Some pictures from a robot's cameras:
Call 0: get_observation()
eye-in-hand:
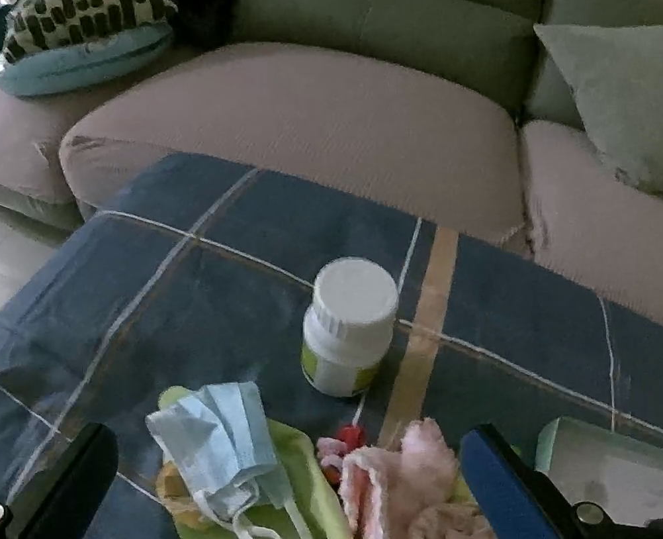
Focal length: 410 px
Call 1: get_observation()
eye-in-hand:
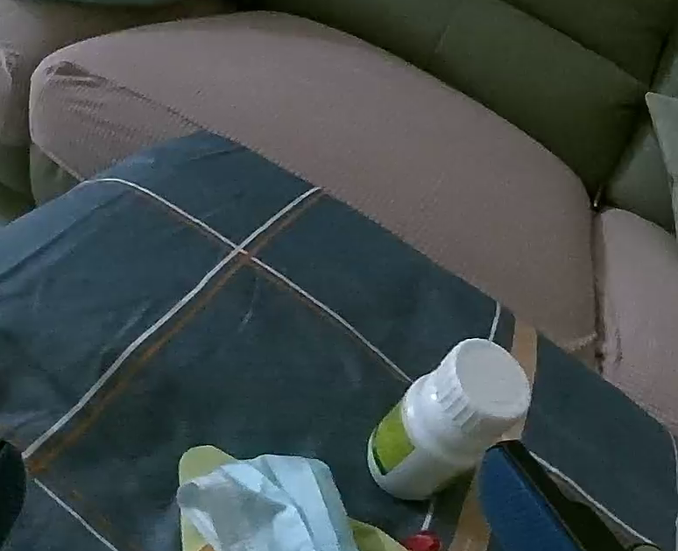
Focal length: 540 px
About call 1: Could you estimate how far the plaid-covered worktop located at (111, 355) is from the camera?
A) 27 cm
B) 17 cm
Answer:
A
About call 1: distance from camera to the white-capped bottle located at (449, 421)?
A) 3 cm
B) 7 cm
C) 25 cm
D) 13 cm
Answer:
C
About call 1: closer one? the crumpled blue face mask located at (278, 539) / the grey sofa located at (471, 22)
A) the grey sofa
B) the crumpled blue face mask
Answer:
B
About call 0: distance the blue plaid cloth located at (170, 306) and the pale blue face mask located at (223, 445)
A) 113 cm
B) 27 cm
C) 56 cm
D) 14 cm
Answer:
D
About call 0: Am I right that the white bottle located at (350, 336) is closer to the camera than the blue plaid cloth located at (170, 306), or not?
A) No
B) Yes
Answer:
B
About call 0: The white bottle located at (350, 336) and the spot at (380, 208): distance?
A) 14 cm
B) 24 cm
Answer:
B
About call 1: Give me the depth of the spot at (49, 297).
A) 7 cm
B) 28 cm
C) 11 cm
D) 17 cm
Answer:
B
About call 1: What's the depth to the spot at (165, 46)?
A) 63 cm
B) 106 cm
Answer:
A
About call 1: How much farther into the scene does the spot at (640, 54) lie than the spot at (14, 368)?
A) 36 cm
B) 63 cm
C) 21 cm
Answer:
B
